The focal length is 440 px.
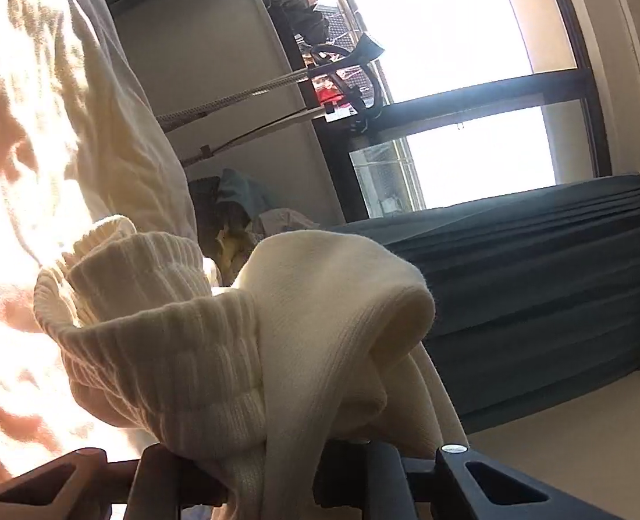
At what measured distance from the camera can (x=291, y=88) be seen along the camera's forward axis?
159.7cm

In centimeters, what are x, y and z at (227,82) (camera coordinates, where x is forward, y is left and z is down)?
(156.3, 33.8, -69.4)

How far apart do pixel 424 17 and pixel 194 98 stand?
41.88 inches

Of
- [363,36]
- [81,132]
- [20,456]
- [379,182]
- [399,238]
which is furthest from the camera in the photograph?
[379,182]

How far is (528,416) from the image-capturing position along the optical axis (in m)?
2.06

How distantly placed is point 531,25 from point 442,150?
819 mm

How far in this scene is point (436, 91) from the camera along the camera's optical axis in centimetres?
178.2

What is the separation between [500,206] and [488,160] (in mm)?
295

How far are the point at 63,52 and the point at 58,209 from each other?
0.608 feet

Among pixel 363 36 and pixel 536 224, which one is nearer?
pixel 363 36

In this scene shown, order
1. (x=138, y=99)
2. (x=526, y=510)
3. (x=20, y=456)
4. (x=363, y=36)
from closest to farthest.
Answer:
1. (x=526, y=510)
2. (x=20, y=456)
3. (x=138, y=99)
4. (x=363, y=36)

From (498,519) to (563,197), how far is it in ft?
6.38

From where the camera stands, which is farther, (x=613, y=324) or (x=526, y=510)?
(x=613, y=324)

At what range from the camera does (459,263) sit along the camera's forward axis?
178.8cm

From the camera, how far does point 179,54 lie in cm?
151.4

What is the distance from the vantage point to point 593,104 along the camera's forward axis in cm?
173.5

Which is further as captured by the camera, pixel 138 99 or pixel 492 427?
pixel 492 427

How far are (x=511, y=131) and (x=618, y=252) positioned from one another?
78.9 cm

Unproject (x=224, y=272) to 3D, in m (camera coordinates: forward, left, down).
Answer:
(1.271, 0.280, 0.035)

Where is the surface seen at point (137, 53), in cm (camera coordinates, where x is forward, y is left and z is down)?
(149.6, 69.3, -85.1)

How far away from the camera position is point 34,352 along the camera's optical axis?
0.850 ft

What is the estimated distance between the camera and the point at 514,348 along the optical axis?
6.383 feet

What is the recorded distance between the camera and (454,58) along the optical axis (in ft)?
5.73
